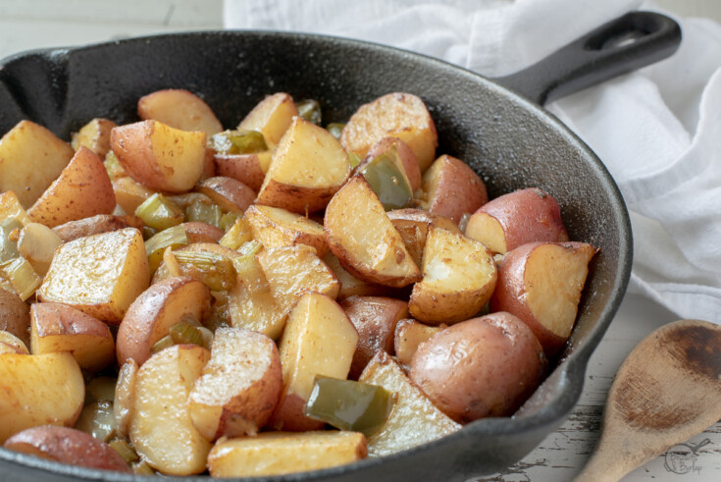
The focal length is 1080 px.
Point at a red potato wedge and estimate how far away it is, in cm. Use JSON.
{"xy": [284, 454], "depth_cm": 33.3}
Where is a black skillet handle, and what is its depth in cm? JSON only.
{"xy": [597, 57], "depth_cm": 51.3}
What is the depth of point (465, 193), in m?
0.47
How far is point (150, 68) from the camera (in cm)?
53.1
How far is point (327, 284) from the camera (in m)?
0.40
